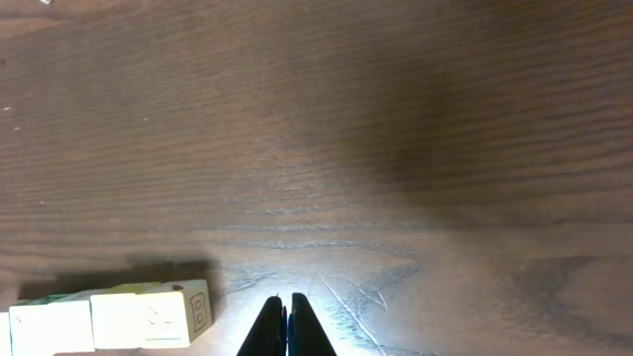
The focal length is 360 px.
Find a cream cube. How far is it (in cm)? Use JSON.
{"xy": [176, 301], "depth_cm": 18.6}
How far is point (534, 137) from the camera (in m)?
0.173
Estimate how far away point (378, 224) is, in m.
0.191
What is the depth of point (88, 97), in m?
0.238
